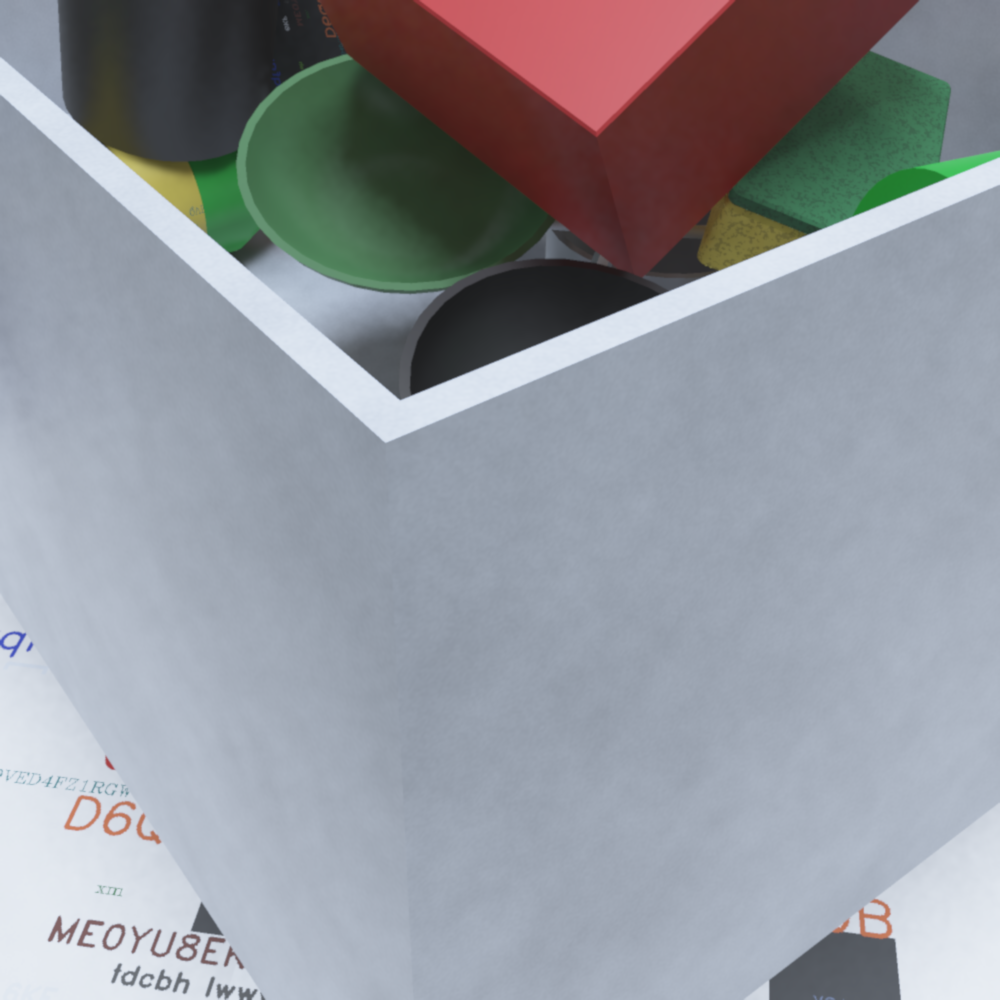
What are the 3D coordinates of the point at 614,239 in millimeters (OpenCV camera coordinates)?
(34, -78, 395)

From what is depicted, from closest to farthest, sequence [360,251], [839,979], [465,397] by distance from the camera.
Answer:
[465,397]
[839,979]
[360,251]

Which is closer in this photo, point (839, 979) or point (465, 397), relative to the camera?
point (465, 397)

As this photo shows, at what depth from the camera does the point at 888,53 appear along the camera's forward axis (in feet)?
1.804

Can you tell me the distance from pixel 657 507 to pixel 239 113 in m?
0.417

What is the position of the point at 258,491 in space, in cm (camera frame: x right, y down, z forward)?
(-3.5, -0.1, 18.9)

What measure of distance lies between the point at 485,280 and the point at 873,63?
18.1cm

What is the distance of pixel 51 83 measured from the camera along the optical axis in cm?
71.3

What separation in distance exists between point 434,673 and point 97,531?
13.4cm

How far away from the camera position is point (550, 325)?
1.342 ft

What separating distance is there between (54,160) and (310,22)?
39.9 centimetres

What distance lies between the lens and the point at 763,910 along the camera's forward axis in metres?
0.308

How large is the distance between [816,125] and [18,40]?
0.449 meters

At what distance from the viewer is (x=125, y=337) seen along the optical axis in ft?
0.701

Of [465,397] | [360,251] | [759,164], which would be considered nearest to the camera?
[465,397]

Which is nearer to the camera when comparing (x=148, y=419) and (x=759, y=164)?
(x=148, y=419)

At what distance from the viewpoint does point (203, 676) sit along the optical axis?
0.257 metres

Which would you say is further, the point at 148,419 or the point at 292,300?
the point at 292,300

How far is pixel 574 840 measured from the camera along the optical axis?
22.9 cm

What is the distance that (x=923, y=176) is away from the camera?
1.191ft

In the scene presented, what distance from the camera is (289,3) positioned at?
57.8 cm

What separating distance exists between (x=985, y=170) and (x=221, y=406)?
0.121 metres

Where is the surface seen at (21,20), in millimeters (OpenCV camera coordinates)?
(-248, -248, 686)
